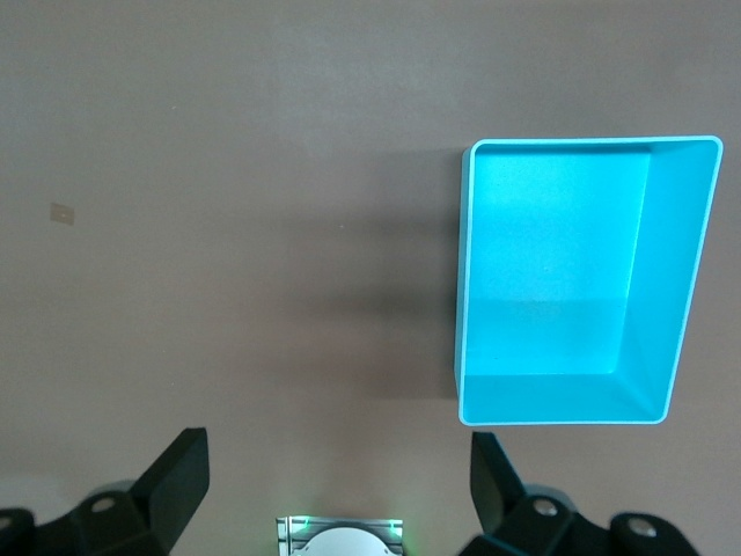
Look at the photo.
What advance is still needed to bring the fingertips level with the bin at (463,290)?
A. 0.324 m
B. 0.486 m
A
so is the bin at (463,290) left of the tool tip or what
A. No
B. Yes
A
